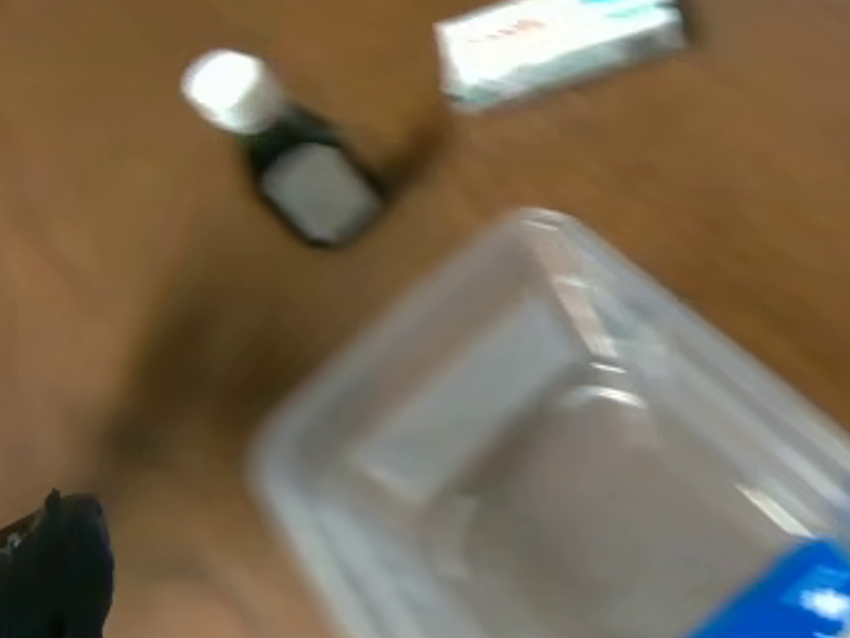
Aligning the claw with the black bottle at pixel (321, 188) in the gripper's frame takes 9.6 centimeters left and 5.9 centimeters down.
